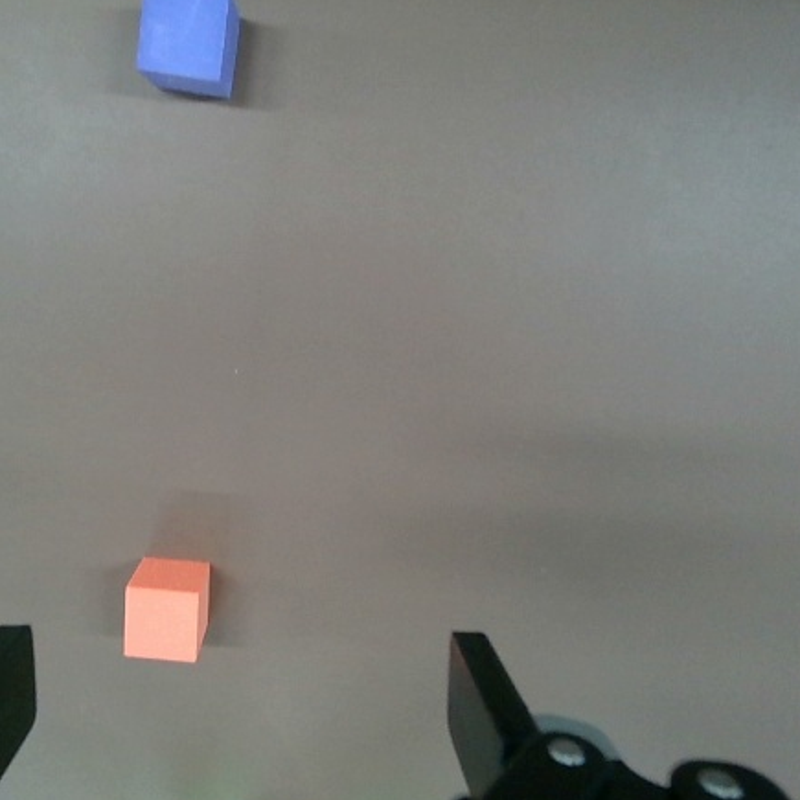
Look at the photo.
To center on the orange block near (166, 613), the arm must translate left.
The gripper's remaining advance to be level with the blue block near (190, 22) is 36 centimetres.
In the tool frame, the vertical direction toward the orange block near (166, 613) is down.
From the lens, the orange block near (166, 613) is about 58 centimetres away.
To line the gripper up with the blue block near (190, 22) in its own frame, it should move 6 centimetres left and 27 centimetres up.
